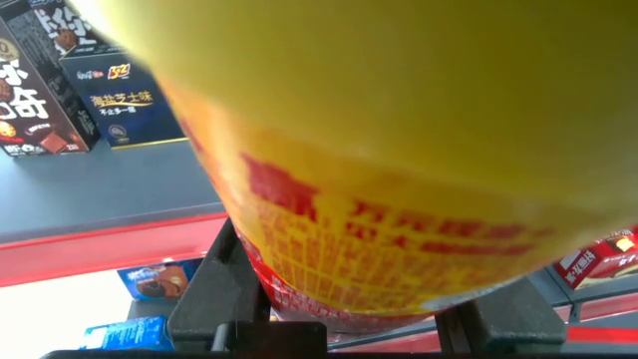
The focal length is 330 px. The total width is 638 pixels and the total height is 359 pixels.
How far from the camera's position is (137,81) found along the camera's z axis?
312 millimetres

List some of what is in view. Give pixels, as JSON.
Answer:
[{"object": "yellow-and-red container", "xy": [400, 150]}]

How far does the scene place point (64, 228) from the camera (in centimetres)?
28.2

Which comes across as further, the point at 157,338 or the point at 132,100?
the point at 157,338

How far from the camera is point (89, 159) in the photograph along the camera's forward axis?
1.148ft

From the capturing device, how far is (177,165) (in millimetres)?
338

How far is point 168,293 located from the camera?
24.75 inches

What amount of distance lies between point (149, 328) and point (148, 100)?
1.274 ft

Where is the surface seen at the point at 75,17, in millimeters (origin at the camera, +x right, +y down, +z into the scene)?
(-274, -188, 367)

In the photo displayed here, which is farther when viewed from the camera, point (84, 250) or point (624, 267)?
point (624, 267)

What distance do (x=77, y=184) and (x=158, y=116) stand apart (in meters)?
0.10

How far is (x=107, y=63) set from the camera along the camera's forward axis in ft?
0.98

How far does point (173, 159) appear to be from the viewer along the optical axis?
1.134ft

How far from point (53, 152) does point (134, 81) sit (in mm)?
135

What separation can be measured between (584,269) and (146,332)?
789 millimetres

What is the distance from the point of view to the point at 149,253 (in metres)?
0.29

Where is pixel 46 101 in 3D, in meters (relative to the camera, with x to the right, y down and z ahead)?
(-0.261, -0.079, 0.313)
